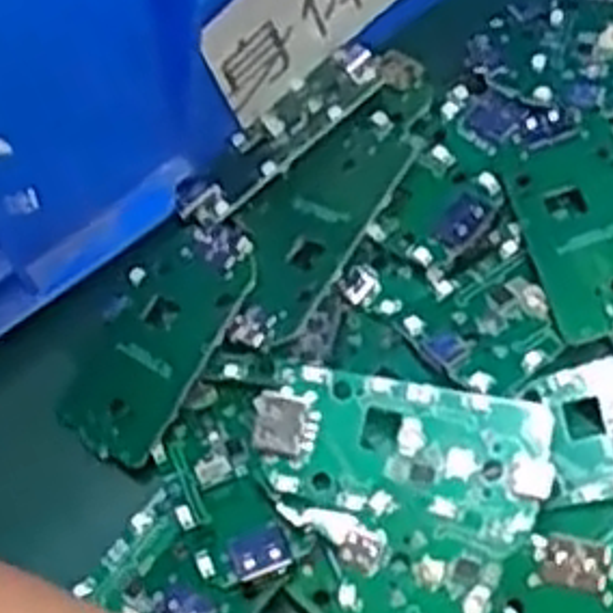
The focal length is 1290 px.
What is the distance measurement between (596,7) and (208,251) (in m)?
0.126

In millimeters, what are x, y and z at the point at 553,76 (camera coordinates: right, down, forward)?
(63, -59, 334)

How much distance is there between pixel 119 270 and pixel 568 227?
11.5 cm

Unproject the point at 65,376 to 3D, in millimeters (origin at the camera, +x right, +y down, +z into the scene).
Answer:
(-62, 18, 331)

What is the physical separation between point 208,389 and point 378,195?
0.064m

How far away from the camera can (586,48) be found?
339 millimetres

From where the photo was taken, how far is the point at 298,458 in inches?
11.15

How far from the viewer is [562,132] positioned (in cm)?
31.7

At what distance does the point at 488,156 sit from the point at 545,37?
0.154 feet

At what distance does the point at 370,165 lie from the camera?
1.067ft

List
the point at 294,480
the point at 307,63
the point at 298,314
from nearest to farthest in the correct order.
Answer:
the point at 294,480 < the point at 298,314 < the point at 307,63

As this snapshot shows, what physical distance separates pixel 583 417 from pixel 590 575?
0.039 m

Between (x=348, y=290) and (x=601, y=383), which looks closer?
(x=601, y=383)

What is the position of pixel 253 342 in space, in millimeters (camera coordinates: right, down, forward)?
(-13, 9, 316)

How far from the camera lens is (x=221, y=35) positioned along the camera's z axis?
314 mm

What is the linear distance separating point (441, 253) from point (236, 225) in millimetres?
56

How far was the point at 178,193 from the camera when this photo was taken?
1.108 feet

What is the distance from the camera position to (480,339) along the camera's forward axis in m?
0.294

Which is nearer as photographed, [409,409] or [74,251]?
[409,409]

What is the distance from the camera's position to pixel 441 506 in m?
0.275

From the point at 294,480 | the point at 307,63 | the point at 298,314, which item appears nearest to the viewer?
the point at 294,480

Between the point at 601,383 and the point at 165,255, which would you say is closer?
the point at 601,383

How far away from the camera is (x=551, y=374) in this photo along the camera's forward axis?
28.8 cm
